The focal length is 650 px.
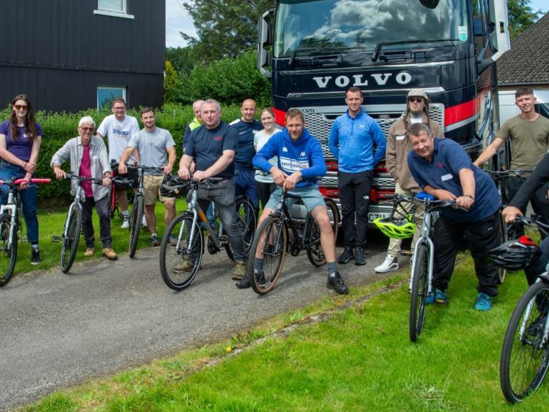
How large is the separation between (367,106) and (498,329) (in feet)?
11.6

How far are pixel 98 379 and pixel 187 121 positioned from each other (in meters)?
10.1

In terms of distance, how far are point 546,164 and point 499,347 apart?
140cm

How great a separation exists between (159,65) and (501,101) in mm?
9784

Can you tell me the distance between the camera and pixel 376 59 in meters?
7.86

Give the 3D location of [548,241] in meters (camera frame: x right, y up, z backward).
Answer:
(1.81, -0.23, -4.39)

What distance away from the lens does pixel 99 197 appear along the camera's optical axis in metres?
8.07

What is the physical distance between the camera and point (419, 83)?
770 centimetres

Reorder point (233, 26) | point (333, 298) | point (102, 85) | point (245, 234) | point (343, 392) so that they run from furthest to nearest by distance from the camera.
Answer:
point (233, 26), point (102, 85), point (245, 234), point (333, 298), point (343, 392)

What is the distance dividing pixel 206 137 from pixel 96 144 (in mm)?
1821

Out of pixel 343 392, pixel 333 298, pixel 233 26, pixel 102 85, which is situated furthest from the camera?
pixel 233 26

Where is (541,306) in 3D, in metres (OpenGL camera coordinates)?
(1.67, -0.63, -4.17)

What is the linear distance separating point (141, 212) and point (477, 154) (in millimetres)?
4251

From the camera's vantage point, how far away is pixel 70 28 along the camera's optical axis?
1760 centimetres

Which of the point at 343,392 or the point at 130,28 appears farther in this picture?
the point at 130,28

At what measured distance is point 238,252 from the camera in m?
7.06

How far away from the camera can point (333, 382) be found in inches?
169

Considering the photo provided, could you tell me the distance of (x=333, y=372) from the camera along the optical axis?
14.6 ft

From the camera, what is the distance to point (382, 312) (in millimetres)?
5731

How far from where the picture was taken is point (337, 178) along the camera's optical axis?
309 inches

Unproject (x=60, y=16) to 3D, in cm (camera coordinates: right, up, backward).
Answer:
(-577, 510, -1742)

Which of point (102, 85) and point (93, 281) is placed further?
point (102, 85)
